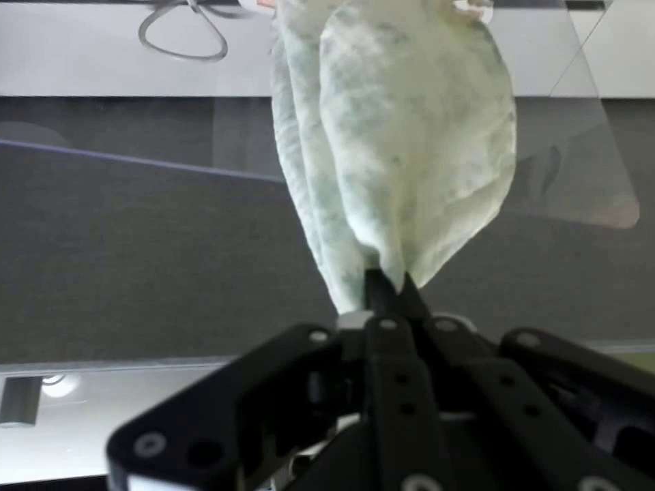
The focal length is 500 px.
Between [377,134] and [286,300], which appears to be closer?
[377,134]

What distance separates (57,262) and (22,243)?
6.0 centimetres

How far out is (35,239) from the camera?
0.653 meters

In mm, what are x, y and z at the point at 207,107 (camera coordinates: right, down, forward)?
(-192, -220, 788)

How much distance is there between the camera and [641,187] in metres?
0.823

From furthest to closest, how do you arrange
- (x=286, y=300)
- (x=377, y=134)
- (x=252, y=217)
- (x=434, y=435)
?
(x=252, y=217)
(x=286, y=300)
(x=377, y=134)
(x=434, y=435)

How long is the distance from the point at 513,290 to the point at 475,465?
657mm

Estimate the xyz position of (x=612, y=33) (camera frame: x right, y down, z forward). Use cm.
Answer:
(41.1, -30.7, 75.2)

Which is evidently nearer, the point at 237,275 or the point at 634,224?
the point at 237,275

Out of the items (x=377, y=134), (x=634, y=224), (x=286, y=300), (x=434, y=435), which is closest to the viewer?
(x=434, y=435)

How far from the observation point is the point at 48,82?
710 millimetres

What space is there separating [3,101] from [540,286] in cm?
82.7

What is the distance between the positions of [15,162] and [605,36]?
34.61 inches

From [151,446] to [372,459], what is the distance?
0.122 feet

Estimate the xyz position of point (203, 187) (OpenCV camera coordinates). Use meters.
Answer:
(-0.181, -0.085, 0.721)

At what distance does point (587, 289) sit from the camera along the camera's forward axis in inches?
28.25

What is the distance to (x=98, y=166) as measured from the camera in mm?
721

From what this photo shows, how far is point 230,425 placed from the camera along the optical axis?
9.0cm

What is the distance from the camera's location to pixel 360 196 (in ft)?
0.551

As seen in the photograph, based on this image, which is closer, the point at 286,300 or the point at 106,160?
the point at 286,300

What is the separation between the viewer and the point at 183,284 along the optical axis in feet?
2.109

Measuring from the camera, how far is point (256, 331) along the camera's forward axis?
623 millimetres

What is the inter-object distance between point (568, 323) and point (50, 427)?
2.569ft
